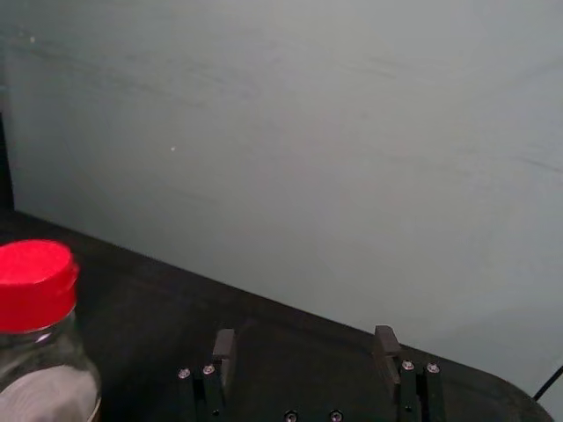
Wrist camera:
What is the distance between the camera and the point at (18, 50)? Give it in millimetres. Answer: It's roughly 700 mm from the lens.
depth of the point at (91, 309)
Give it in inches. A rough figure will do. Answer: About 14 in.
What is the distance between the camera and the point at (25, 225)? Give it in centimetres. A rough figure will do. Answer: About 43 cm.
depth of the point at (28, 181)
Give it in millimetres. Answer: Roughly 822 mm.
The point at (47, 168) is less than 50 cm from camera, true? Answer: No.
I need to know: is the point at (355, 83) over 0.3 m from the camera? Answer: Yes.
